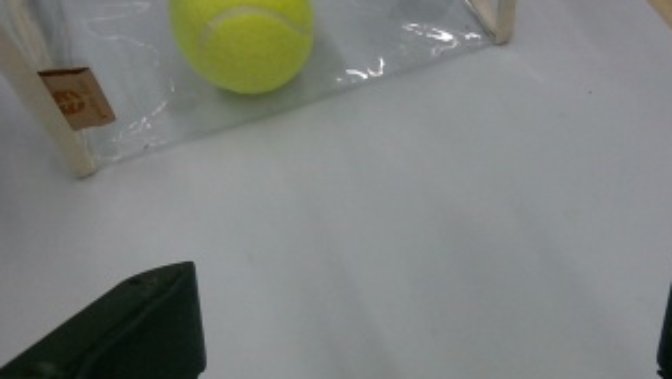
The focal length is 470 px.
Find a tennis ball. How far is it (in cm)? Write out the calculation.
Pixel: (242, 27)
Endpoints: (177, 41), (312, 41)
Size in pixels = 312 − 177 = 135 px
Physical size ≈ 6.1 cm
Distance from the camera = focal length × physical size / size in pixels = 470 × 6.1 / 135 = 21.2 cm
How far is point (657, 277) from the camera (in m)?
0.236
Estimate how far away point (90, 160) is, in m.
0.220
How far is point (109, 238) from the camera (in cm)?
21.5
